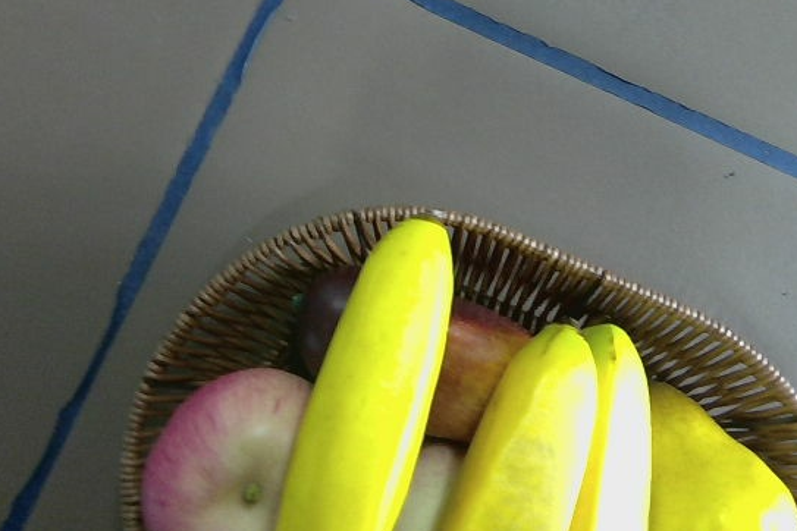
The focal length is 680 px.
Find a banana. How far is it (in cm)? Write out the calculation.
Position in the image: (361, 433)
Opposite edges: (317, 375), (428, 407)
Size in the image = √((428 - 317)² + (407 - 375)²) = 116 px
Real size ≈ 4.0 cm
Depth = focal length · real size / size in the image = 680 · 4.0 / 116 = 23.4 cm
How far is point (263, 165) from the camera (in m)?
0.33
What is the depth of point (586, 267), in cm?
28.6
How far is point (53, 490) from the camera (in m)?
0.33
